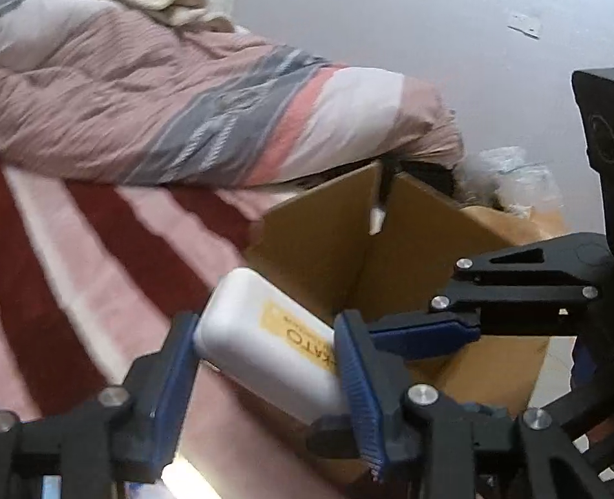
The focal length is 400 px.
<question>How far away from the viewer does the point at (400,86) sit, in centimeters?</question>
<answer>From the viewpoint of this photo, the point at (400,86) is 68.0 cm away.</answer>
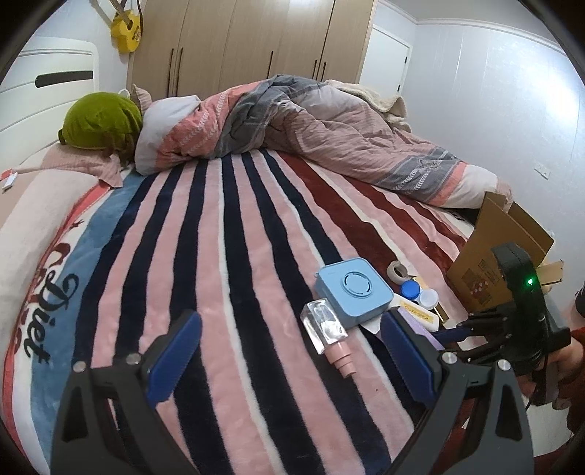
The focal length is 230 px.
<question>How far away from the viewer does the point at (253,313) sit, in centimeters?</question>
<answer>From the viewpoint of this photo, the point at (253,313) is 24.2 cm away.</answer>
